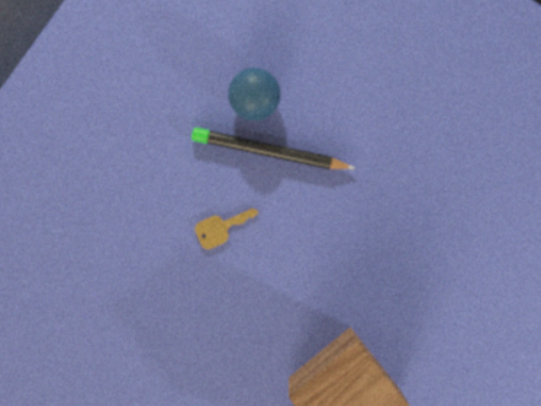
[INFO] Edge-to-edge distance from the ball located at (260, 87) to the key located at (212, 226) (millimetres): 73
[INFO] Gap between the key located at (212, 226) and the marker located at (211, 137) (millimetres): 44
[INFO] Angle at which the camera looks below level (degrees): 88
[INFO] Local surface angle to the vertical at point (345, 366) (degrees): 90
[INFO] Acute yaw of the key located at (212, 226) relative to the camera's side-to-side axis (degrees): 24
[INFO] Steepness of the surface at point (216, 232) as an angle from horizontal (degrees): 0
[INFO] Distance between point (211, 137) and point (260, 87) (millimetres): 63
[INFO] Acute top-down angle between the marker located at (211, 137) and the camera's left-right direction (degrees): 12
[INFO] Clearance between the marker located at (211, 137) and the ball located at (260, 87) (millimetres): 17
